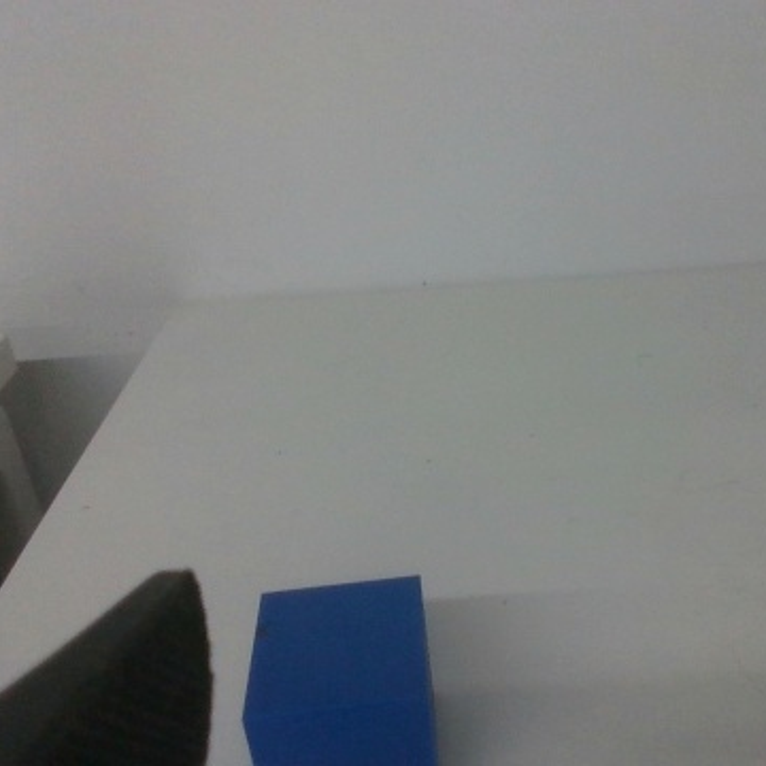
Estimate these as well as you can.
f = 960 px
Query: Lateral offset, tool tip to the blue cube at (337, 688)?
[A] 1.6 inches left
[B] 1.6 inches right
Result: A
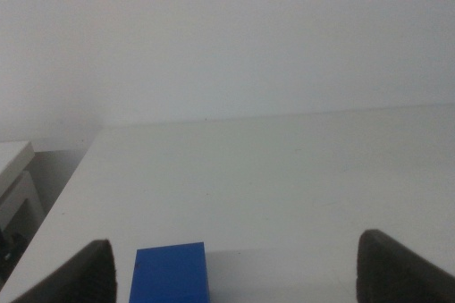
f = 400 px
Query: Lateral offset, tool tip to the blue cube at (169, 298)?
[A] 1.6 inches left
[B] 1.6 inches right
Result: A
